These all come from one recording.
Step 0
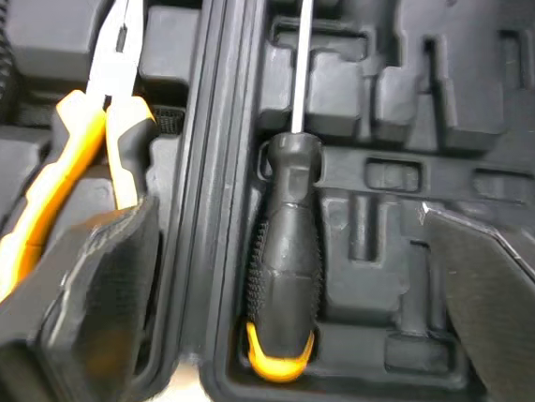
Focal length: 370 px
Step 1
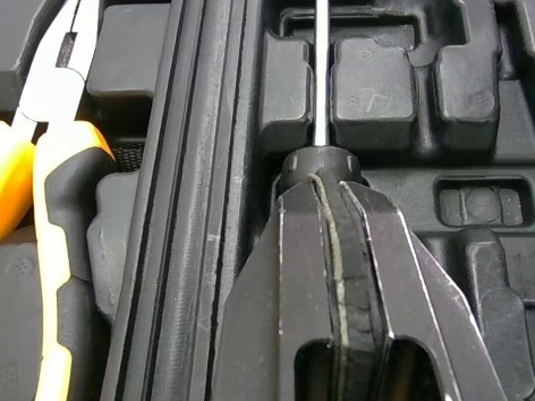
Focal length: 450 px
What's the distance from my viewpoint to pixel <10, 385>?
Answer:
Approximately 4.0 inches
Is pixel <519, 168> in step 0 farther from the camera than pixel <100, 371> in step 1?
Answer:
Yes
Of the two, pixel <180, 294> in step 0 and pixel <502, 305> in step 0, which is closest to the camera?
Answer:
Pixel <502, 305> in step 0
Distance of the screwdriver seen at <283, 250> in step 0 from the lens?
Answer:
Approximately 4.6 inches
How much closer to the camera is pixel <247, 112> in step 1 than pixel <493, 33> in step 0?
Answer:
1.6 inches
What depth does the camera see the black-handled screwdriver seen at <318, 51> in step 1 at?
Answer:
Approximately 5.0 inches
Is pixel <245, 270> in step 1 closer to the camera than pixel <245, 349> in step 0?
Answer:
Yes
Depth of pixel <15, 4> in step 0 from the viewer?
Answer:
Approximately 5.5 inches
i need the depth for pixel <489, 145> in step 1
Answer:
Approximately 4.2 inches
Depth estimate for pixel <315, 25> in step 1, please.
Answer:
Approximately 5.2 inches
